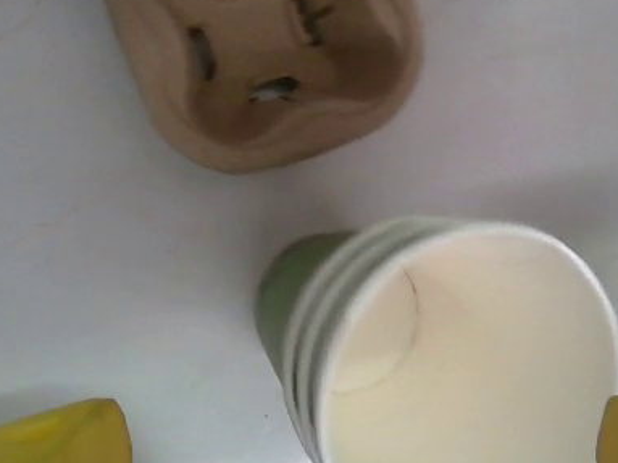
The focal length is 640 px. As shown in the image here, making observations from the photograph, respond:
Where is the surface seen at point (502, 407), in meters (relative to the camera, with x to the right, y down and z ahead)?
(0.065, 0.058, 0.210)

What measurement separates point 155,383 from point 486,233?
175mm

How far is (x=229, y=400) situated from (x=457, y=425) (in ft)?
0.35

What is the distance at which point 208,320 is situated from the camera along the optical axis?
28.2 centimetres

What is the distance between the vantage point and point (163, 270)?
275mm

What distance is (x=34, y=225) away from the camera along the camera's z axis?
260mm

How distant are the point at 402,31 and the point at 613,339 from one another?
5.22 inches

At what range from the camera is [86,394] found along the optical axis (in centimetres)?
26.9

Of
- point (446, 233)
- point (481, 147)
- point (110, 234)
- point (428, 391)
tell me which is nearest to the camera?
point (446, 233)

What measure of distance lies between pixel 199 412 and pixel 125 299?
2.32 inches

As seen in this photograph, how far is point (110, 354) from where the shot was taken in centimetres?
27.1

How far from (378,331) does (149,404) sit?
10.2 centimetres

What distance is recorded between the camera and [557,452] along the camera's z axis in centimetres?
18.4

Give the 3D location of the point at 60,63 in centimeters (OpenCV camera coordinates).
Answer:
(-10.0, -6.8, 25.8)

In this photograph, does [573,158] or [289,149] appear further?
[573,158]

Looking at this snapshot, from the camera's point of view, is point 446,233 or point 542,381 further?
point 542,381

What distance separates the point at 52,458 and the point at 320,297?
9.0 centimetres

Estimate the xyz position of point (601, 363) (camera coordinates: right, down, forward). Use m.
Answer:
(0.082, 0.037, 0.175)

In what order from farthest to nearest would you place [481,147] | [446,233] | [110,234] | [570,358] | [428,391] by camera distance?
[481,147], [110,234], [428,391], [570,358], [446,233]

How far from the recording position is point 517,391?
0.21 meters

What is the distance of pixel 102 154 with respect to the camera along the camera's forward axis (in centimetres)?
26.5

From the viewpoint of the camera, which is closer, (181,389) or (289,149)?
(289,149)

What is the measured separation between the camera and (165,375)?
0.912 feet
